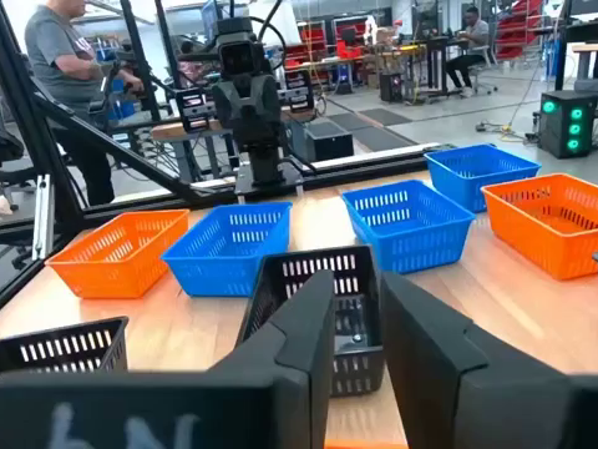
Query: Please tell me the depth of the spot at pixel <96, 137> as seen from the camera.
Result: 27.9 inches
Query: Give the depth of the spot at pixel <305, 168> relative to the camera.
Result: 31.8 inches
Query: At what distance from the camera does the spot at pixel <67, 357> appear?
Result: 13.9 inches
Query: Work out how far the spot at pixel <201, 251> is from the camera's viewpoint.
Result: 20.1 inches
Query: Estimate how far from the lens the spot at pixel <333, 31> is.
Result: 179.1 inches
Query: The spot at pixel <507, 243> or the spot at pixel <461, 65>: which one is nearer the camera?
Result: the spot at pixel <507, 243>
